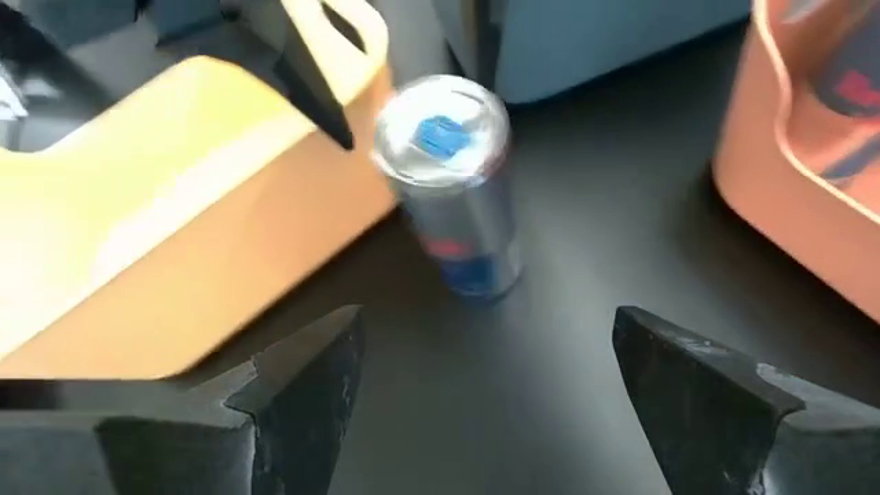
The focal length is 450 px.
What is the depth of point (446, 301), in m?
0.287
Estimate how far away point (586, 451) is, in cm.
23.5
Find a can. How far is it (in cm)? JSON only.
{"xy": [444, 124], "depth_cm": 17.3}
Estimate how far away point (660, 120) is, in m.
0.315
